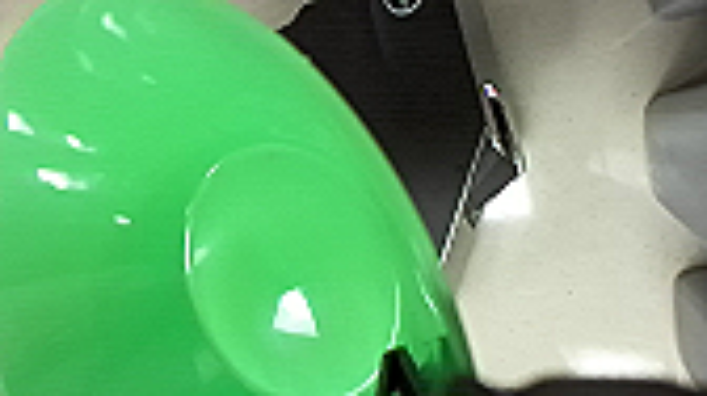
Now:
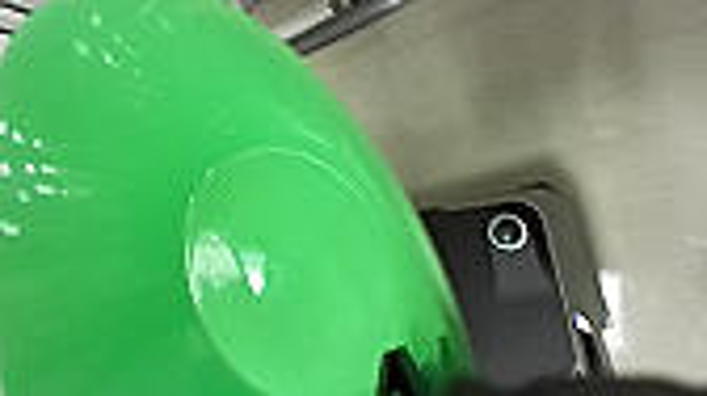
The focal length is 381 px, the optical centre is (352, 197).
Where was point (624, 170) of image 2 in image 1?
out of view
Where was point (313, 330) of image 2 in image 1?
out of view
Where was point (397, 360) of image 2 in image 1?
on the gripper
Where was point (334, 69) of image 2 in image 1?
out of view
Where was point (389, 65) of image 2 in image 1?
out of view
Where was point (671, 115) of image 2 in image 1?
out of view
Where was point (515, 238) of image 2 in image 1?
out of view
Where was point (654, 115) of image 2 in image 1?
out of view
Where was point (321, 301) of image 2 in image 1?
out of view
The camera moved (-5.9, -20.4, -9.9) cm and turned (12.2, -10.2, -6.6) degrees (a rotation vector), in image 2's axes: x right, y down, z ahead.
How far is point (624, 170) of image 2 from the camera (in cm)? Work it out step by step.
Same point in image 1: out of view, so can't triangulate
Depth: about 75.1 cm
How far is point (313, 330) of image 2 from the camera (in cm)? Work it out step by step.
Same point in image 1: out of view, so can't triangulate
Depth: about 17.7 cm
